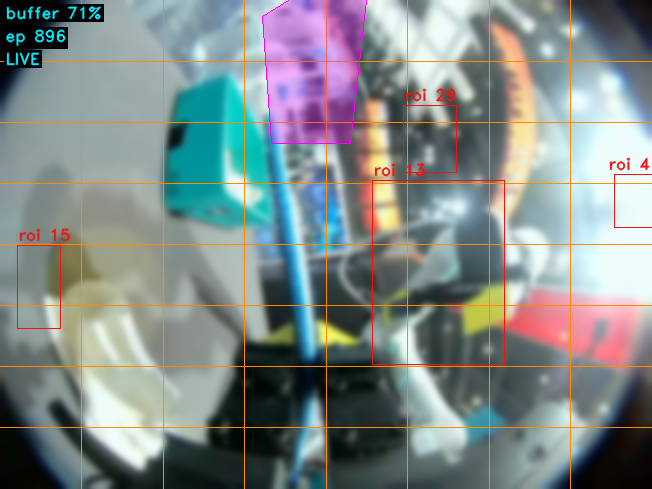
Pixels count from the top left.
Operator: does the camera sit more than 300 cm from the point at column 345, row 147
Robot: Yes
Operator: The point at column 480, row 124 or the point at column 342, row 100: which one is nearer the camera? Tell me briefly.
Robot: Looks like the point at column 480, row 124.
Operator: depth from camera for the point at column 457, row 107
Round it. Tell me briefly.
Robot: That's 355 cm.
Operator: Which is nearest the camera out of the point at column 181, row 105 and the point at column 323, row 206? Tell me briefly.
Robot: It's the point at column 181, row 105.
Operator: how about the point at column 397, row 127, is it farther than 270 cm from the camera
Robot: Yes
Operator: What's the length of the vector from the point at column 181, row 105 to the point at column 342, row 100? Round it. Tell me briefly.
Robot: About 710 cm apart.
